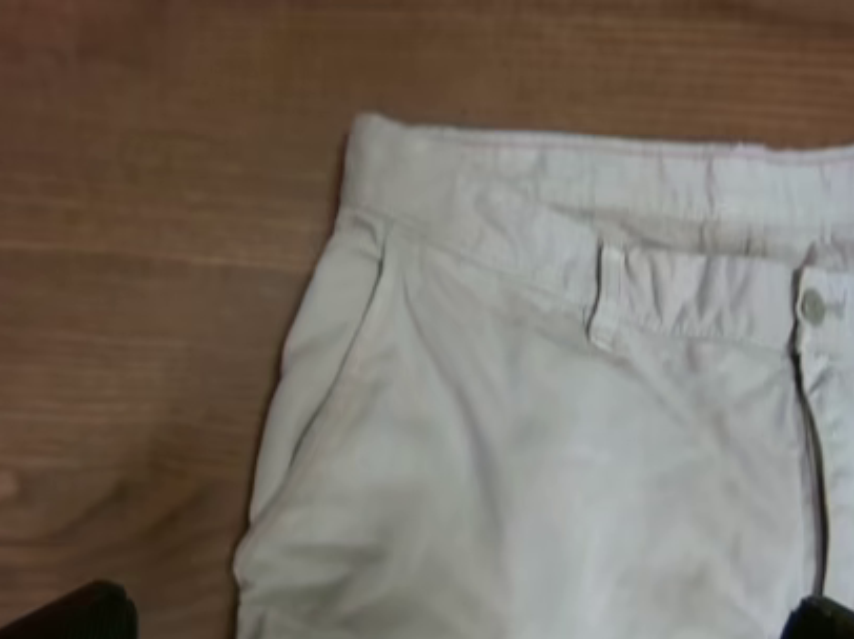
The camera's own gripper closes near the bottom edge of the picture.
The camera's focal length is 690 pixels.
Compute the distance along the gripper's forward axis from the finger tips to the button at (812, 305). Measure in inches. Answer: 9.3 in
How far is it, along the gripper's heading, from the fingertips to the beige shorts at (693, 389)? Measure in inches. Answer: 8.3 in
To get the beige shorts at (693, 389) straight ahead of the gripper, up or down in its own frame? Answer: down
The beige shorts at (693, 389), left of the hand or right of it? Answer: right
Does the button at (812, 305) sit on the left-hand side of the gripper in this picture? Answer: no
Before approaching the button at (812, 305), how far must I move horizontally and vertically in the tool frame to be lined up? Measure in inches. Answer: right 6.6 in; down 1.5 in
